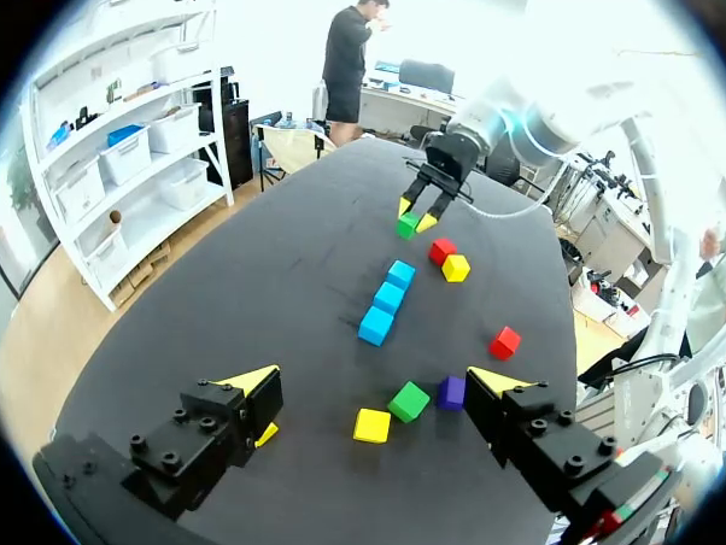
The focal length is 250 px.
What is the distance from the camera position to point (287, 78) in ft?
6.712

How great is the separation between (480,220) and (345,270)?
35.3 cm

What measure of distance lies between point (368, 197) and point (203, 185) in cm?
140.9

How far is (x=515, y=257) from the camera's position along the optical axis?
0.458 metres

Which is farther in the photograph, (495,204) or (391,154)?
(391,154)

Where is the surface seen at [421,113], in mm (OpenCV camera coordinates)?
(703, -1968, 2642)

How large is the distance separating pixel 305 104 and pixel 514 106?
288.1 centimetres

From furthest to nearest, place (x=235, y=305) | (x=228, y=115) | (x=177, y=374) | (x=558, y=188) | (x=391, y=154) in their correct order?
(x=558, y=188), (x=228, y=115), (x=391, y=154), (x=235, y=305), (x=177, y=374)

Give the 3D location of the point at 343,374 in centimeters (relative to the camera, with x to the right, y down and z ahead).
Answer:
(-2.3, 11.5, 27.1)

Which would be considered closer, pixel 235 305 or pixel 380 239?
pixel 235 305

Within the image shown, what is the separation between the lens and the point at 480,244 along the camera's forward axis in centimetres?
46.7

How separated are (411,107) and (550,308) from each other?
3116 mm

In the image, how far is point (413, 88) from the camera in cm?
224.2

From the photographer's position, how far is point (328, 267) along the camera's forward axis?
37.7 centimetres

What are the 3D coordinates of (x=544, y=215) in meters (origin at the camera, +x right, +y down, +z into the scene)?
(0.563, -0.183, 0.631)

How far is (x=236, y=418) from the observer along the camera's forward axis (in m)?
0.064

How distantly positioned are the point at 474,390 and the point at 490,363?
9.92 inches

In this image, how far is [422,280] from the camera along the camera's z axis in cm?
38.2

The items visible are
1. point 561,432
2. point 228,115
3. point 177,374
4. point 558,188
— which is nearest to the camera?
point 561,432

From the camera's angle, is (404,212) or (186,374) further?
(404,212)

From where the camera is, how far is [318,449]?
0.687 ft

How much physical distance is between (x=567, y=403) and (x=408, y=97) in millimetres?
2609

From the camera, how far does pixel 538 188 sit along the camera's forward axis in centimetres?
134.8
